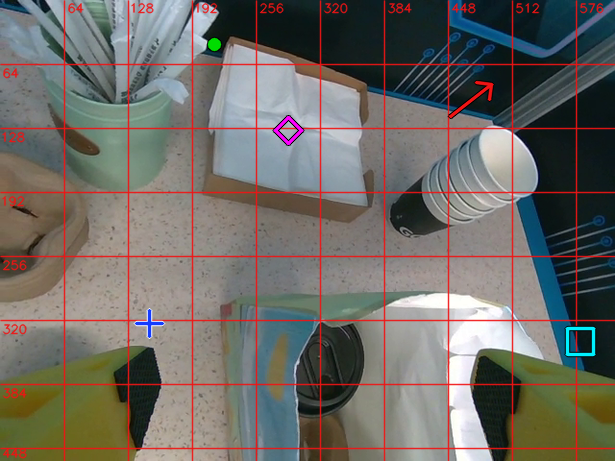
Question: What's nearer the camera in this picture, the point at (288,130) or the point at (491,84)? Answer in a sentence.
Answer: Weighing the point at (288,130) against the point at (491,84) for camera distance, the nearer is the point at (288,130).

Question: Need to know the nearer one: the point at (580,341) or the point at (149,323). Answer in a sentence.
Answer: The nearer to the camera, of the point at (580,341) and the point at (149,323), is the point at (149,323).

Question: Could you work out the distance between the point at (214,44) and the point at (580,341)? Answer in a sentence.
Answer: Going straight from the point at (214,44) to the point at (580,341) covers 77.5 cm.

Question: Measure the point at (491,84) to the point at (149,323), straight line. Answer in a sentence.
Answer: The point at (491,84) and the point at (149,323) are 69.1 cm apart.

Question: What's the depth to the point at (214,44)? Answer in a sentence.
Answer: From where the picture was taken, the point at (214,44) is about 54.2 cm away.

